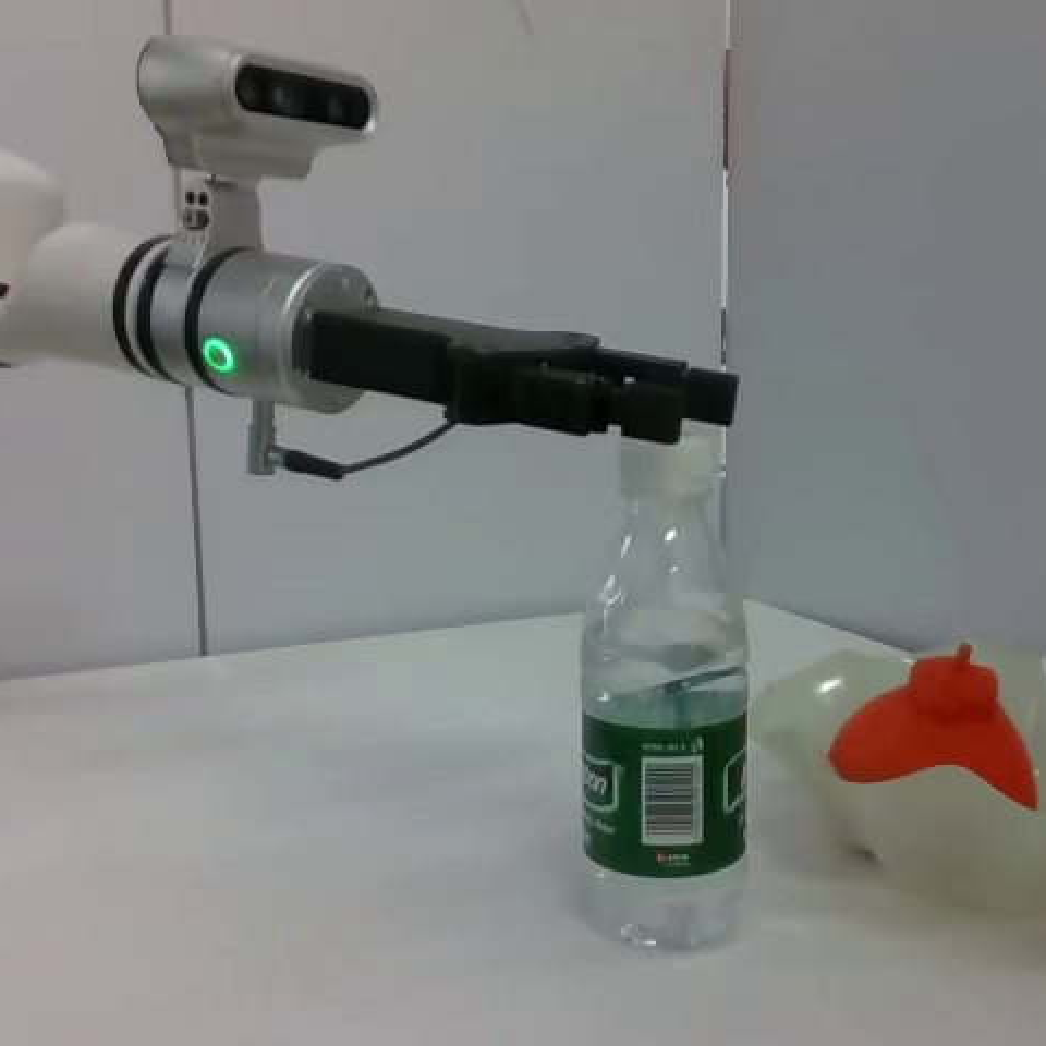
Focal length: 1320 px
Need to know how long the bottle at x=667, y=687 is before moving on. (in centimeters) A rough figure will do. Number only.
18
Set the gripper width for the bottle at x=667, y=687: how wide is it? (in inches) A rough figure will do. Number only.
2
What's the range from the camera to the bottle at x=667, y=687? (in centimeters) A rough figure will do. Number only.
46
